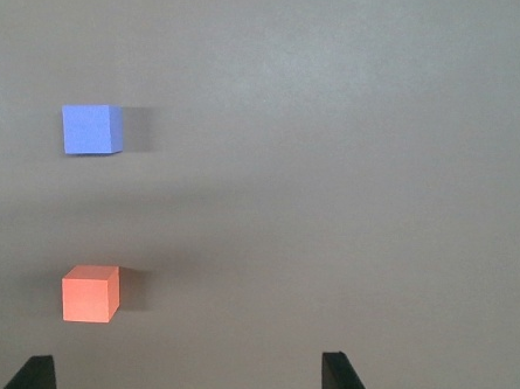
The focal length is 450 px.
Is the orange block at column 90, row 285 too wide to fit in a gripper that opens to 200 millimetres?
No

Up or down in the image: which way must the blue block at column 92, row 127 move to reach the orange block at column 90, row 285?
down

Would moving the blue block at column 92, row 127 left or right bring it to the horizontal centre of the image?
right

